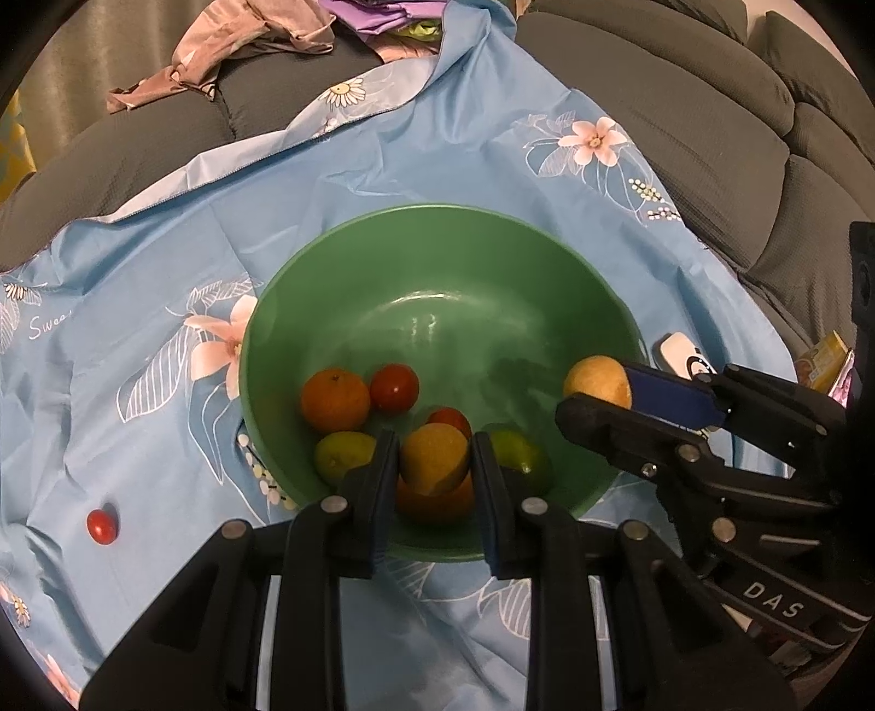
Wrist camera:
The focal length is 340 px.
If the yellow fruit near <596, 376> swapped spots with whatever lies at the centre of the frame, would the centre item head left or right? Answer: right
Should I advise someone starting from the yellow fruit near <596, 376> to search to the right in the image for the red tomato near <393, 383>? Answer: no
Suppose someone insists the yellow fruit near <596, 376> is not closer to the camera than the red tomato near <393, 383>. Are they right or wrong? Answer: wrong
